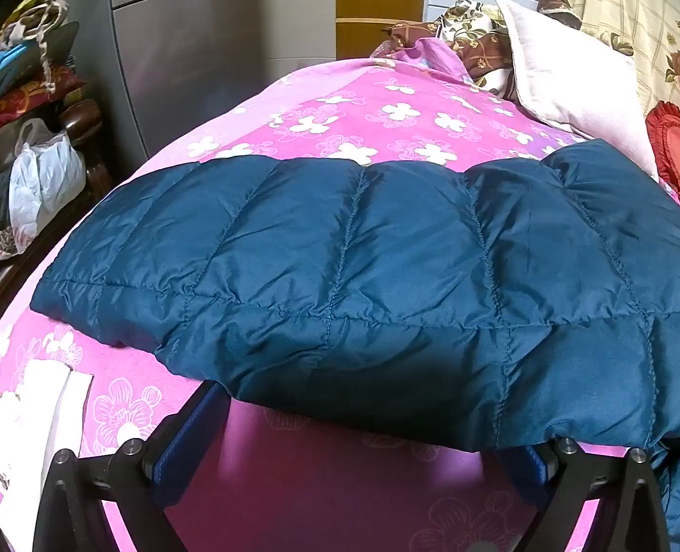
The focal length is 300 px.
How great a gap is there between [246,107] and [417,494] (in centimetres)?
40.4

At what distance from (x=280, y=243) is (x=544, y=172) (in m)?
0.151

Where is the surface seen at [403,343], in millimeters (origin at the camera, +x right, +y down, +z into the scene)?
(21, 23, 97)

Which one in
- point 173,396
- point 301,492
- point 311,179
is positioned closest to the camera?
point 301,492

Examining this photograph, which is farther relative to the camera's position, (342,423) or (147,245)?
(147,245)

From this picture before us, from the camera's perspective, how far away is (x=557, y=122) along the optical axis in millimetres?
374

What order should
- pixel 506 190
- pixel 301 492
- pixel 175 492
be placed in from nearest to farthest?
pixel 175 492 < pixel 301 492 < pixel 506 190

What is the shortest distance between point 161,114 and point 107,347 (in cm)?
85.7

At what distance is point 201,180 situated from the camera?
16.4 cm

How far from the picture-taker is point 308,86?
33.9cm

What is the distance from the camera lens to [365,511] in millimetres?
79

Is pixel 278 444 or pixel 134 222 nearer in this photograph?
pixel 278 444

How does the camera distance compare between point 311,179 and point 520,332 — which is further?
point 311,179

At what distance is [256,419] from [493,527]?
10.4 centimetres

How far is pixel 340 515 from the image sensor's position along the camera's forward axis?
78 mm

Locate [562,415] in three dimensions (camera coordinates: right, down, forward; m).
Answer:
(0.064, 0.039, 0.060)

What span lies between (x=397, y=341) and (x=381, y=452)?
0.043m

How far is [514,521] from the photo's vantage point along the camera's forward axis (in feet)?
0.223

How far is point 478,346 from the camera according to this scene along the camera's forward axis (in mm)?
90

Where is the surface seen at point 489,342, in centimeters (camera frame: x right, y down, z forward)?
(5.1, 2.2, 9.0)

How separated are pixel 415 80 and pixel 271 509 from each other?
0.482 meters

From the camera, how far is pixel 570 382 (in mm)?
64

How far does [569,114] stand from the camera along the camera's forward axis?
14.12 inches
